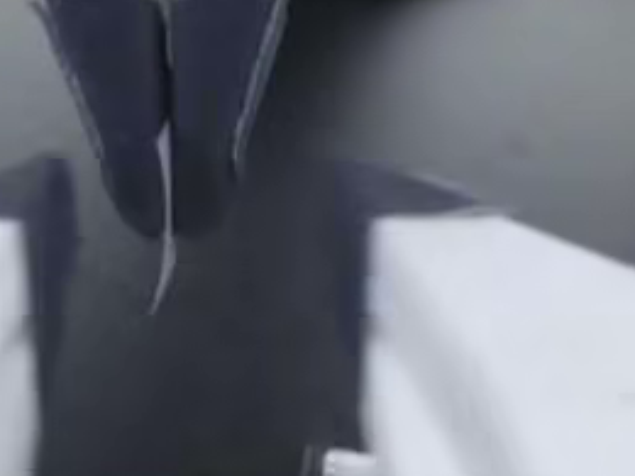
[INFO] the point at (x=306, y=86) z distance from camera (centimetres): 53
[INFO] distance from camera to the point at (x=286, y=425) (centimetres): 42
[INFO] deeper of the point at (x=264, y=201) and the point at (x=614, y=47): point at (x=614, y=47)
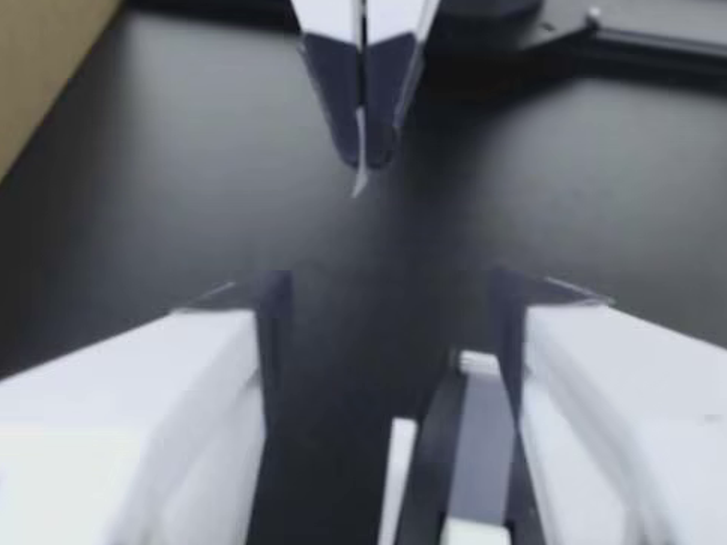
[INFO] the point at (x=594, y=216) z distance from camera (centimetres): 52
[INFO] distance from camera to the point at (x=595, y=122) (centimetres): 58
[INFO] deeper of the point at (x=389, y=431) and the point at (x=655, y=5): point at (x=655, y=5)
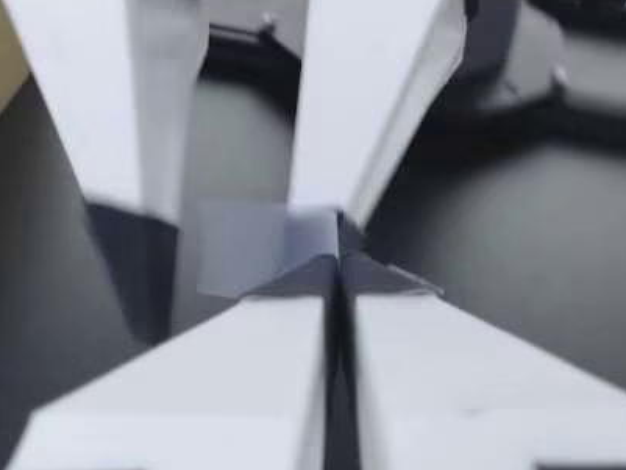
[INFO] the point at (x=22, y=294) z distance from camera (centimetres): 45
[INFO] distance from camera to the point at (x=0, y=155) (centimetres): 53
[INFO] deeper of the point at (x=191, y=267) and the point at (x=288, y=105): point at (x=288, y=105)
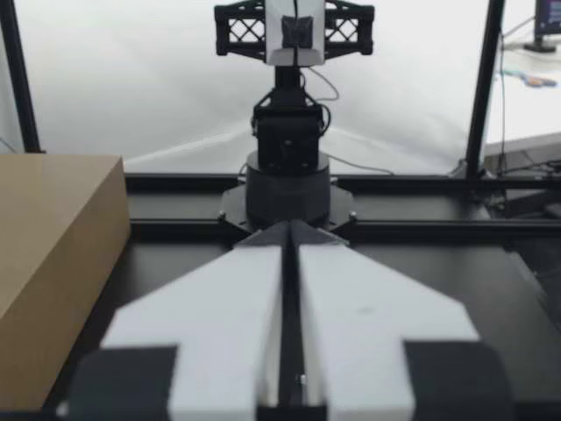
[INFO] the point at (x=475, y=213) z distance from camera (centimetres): 85
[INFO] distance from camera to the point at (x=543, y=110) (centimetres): 130
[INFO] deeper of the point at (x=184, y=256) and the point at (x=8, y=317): point at (x=184, y=256)
